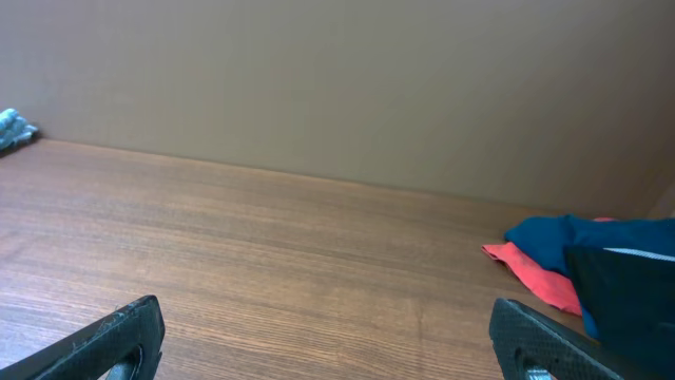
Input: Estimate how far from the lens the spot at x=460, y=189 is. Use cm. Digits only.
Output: 61.1
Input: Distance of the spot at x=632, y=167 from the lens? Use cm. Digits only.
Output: 55.7
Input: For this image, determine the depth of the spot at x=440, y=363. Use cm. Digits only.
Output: 30.3
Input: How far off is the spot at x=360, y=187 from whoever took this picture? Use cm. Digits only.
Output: 61.3
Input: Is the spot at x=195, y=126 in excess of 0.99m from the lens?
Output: No.
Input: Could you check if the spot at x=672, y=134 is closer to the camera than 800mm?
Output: Yes.
